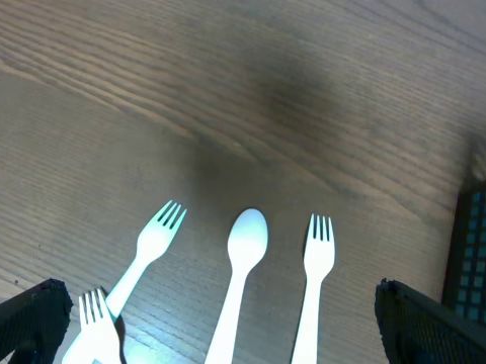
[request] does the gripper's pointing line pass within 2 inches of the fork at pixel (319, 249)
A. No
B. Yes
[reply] A
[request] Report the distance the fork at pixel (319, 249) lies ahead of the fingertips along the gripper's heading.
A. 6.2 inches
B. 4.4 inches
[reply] A
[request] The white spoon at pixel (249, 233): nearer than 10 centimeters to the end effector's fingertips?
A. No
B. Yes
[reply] A
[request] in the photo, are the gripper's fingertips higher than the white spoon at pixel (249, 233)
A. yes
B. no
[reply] B
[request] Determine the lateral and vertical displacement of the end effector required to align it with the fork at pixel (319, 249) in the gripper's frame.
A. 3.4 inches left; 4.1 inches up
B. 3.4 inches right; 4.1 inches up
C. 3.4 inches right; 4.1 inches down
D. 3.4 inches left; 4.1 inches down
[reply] C
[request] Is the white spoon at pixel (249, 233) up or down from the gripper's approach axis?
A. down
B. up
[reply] A
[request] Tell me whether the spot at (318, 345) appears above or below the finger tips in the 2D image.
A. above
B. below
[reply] B
